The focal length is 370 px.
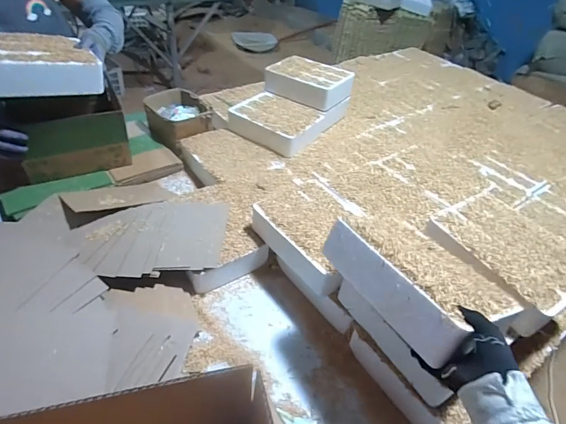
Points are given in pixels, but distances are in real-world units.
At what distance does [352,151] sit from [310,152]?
142mm

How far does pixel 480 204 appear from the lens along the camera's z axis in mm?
745

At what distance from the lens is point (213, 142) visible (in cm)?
109.9

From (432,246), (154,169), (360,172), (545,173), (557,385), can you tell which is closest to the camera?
(432,246)

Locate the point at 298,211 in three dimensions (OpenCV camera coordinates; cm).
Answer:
(3.3, -0.1, 78.8)

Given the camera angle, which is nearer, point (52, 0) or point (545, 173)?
point (52, 0)

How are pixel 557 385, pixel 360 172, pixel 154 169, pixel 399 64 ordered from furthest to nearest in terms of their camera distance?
pixel 399 64
pixel 557 385
pixel 154 169
pixel 360 172

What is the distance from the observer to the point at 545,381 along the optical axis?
4.946ft

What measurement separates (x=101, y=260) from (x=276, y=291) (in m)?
0.365

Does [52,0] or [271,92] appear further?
[271,92]

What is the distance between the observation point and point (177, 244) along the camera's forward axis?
759 mm

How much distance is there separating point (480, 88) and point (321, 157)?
1.031 meters

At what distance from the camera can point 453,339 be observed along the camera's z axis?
43.2 centimetres

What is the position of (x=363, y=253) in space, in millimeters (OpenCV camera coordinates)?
(115, 60, 531)

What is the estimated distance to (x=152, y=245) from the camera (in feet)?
2.481

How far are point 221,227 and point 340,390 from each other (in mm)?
395

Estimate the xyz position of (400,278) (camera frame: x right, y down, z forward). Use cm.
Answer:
(15.3, 8.6, 48.4)

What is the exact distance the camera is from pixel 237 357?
26.99 inches

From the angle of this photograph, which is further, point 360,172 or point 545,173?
point 545,173

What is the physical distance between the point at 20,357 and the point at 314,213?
0.571 meters

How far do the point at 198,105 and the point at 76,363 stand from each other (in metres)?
0.855

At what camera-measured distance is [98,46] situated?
893 millimetres

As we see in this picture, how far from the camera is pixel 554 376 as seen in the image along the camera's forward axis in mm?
1487
